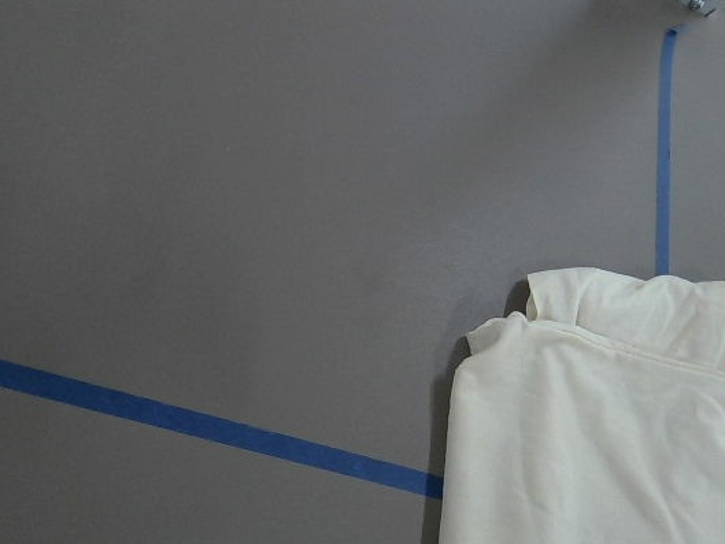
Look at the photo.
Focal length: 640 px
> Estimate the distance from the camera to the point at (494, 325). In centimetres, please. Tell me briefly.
The depth of the point at (494, 325) is 32.1 centimeters.
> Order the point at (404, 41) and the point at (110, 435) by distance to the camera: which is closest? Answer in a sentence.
The point at (404, 41) and the point at (110, 435) differ in depth, and the closer of them is the point at (110, 435).
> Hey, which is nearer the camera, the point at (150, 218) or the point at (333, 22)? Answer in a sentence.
Comparing the point at (150, 218) with the point at (333, 22), the nearer to the camera is the point at (150, 218).
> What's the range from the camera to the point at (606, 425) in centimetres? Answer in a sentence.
In this image, the depth of the point at (606, 425) is roughly 33.2 centimeters.
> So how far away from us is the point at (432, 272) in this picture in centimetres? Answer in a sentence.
From the viewpoint of this photo, the point at (432, 272) is 32.9 centimeters away.
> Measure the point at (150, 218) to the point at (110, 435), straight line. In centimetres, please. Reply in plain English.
Straight-line distance, the point at (150, 218) to the point at (110, 435): 9.6 centimeters.
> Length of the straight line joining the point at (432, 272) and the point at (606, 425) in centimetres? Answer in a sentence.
In the real scene, the point at (432, 272) and the point at (606, 425) are separated by 12.1 centimeters, point to point.
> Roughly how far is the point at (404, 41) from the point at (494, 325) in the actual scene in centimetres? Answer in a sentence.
As the crow flies, the point at (404, 41) to the point at (494, 325) is 17.3 centimeters.
